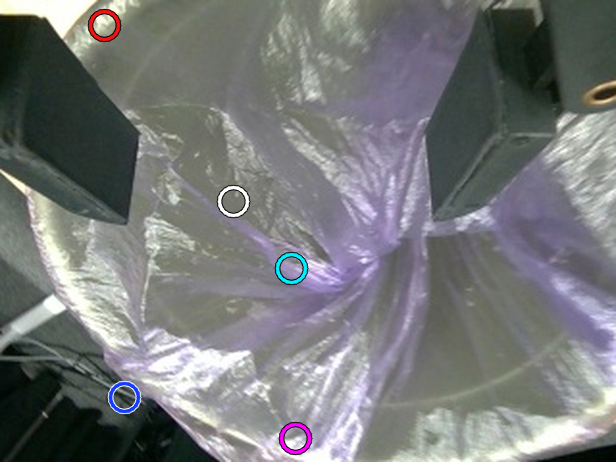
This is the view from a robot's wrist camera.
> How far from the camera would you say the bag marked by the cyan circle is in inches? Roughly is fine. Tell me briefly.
Estimated at 7 inches.
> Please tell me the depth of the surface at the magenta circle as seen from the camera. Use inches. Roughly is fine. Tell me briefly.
8 inches, roughly.
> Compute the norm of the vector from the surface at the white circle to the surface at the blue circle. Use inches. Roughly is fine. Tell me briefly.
About 76 inches.
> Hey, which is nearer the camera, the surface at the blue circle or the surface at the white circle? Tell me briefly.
Closer: the surface at the white circle
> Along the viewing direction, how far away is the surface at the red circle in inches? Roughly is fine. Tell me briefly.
Roughly 4 inches.
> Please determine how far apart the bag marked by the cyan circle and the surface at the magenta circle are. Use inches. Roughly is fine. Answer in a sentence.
I get 3 inches.
